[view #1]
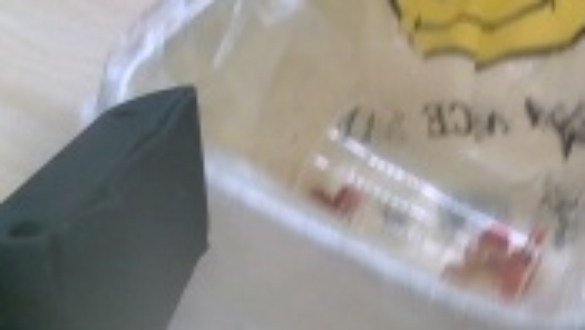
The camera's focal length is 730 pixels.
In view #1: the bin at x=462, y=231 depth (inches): 12.9
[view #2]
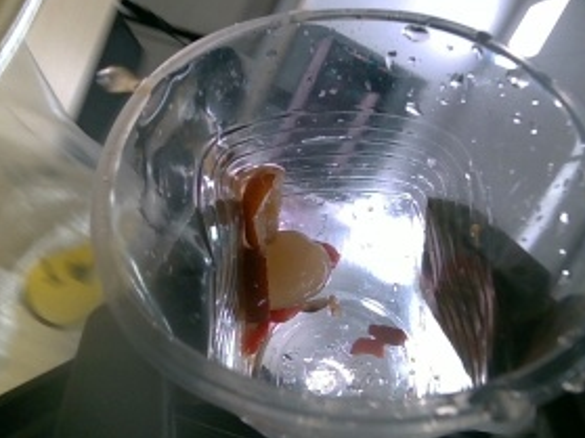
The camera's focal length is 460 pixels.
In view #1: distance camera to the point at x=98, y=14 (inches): 19.3
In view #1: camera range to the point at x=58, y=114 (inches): 17.1
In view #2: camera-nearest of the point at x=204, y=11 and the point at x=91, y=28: point at x=91, y=28
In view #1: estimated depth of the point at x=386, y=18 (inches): 12.1
